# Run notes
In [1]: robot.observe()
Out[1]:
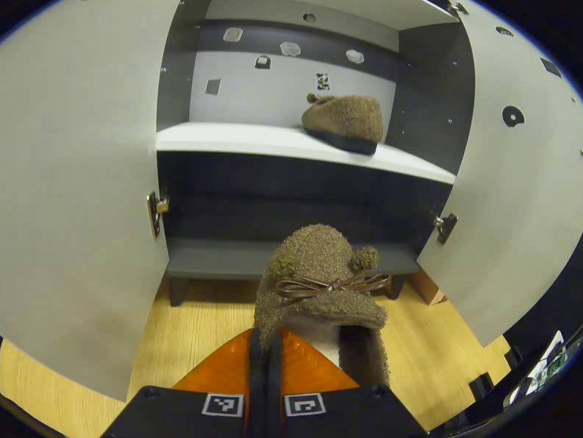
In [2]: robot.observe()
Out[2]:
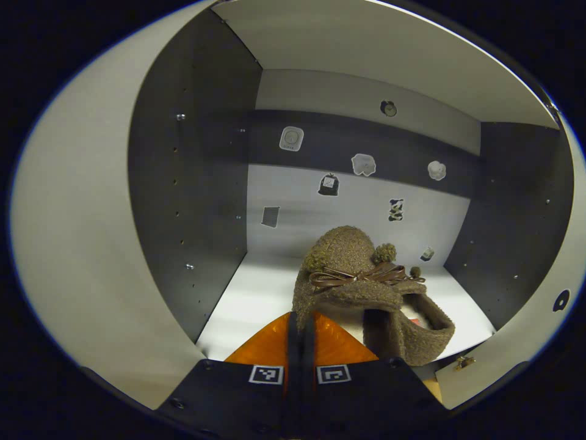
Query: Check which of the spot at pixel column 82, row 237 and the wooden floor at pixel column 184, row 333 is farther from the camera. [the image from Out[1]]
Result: The wooden floor at pixel column 184, row 333 is further.
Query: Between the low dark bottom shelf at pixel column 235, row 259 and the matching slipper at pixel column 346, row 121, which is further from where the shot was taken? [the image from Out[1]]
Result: The low dark bottom shelf is further away.
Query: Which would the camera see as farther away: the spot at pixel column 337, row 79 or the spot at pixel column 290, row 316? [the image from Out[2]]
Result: The farther one is the spot at pixel column 337, row 79.
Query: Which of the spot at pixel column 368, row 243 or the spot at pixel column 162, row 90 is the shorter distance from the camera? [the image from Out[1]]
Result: The spot at pixel column 162, row 90 is nearer.
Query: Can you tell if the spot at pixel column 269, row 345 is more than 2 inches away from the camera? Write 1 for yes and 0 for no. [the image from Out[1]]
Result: 1
